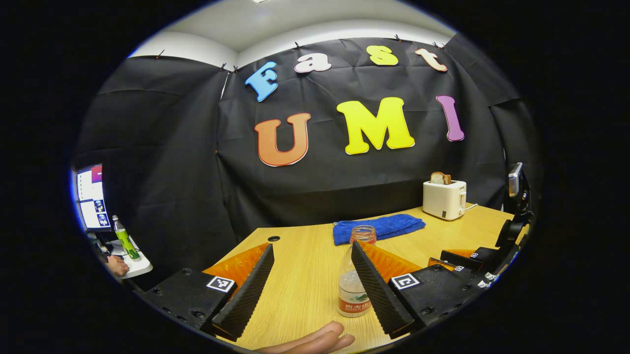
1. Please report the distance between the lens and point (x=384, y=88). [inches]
~22.0 inches
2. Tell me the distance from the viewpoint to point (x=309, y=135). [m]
~0.609 meters
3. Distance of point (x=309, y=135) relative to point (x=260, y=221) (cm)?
~48.2 centimeters
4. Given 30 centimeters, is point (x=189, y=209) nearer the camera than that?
No
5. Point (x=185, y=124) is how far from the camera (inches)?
~19.6 inches
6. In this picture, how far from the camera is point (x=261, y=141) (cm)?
~62.9 centimeters
